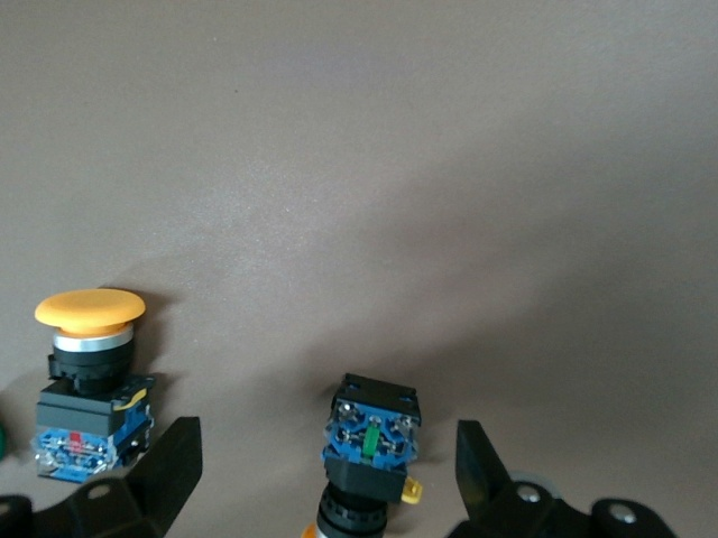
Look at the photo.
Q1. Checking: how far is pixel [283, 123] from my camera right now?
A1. 183 mm

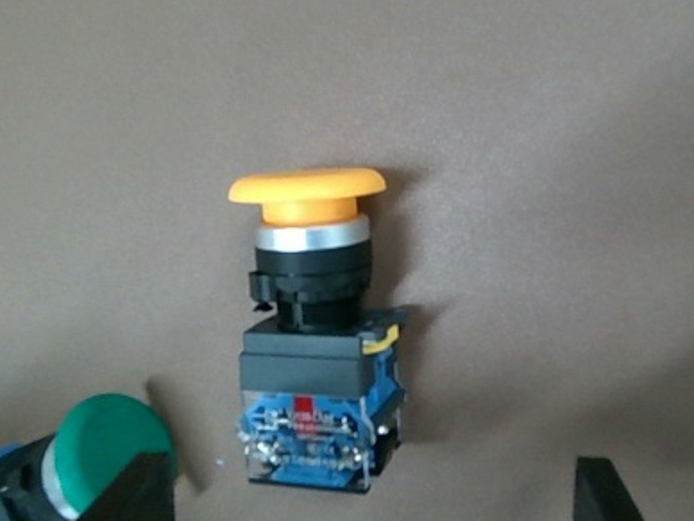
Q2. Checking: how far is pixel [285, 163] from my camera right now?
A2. 198 mm

